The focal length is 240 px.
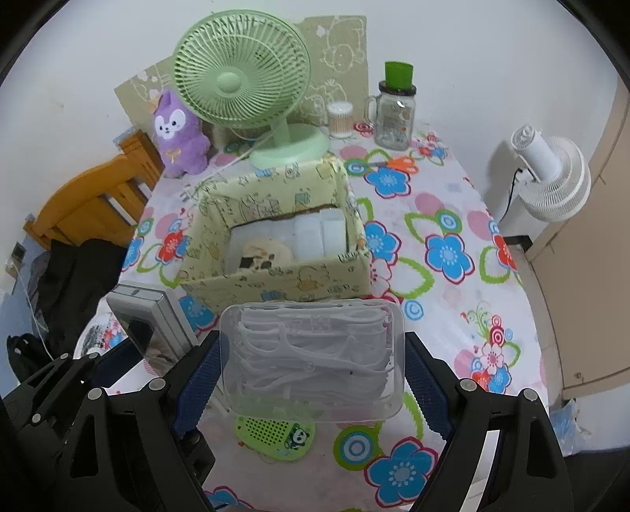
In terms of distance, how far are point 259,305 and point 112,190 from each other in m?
0.790

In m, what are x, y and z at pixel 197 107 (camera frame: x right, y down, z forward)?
(-0.188, -0.264, 0.298)

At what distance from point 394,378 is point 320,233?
269 mm

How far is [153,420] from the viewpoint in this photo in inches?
1.98

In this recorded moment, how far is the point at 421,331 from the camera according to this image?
10.59 inches

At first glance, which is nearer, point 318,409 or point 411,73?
point 318,409

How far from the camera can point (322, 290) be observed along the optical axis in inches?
10.19

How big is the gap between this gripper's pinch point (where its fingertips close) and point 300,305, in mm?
26

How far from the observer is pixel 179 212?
1.416ft

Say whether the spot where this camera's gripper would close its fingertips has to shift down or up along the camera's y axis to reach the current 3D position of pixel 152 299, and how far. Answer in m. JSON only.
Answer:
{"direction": "up", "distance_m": 0.022}

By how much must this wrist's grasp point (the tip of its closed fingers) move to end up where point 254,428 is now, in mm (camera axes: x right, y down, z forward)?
(-69, 146, 101)

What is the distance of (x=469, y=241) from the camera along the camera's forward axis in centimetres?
32.0

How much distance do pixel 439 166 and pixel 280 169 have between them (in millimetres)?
325

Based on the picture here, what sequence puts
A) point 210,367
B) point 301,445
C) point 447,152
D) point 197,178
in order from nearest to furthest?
point 210,367 → point 301,445 → point 447,152 → point 197,178

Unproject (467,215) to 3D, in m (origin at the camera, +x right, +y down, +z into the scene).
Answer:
(0.262, -0.092, 0.344)

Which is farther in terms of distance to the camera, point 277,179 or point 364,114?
point 364,114

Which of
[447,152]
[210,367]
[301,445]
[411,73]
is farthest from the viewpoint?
[447,152]

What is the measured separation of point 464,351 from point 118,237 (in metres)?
1.119

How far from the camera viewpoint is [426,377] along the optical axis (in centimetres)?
7.9

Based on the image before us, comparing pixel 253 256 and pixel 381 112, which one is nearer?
pixel 253 256

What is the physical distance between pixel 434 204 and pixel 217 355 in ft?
1.279

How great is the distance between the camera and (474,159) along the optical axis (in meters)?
0.599

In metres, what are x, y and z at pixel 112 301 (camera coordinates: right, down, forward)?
(-0.112, 0.018, 0.101)

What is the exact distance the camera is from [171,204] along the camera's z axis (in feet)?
1.479

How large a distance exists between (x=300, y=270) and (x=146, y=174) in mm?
604

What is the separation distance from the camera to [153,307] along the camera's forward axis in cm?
9.7

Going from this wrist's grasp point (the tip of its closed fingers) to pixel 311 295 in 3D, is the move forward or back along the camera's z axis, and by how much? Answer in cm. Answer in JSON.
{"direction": "forward", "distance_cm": 14.1}
